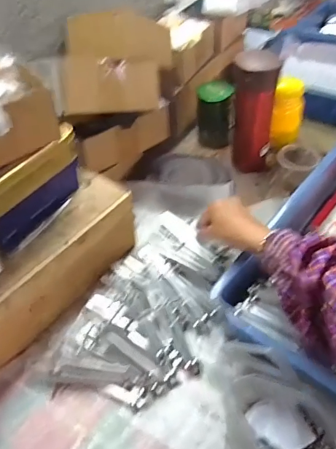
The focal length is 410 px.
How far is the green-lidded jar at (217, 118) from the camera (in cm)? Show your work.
Opposite edges: (215, 80), (215, 149)
Real size ≈ 12.8 cm
Size in the image = 149 − 80 = 69 px
Depth = focal length × real size / size in the image = 410 × 12.8 / 69 = 76.1 cm
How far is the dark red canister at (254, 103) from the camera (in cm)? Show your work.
Opposite edges: (259, 49), (240, 171)
Real size ≈ 21.2 cm
Size in the image = √((259 − 240)² + (171 − 49)²) = 123 px
Depth = focal length × real size / size in the image = 410 × 21.2 / 123 = 70.7 cm
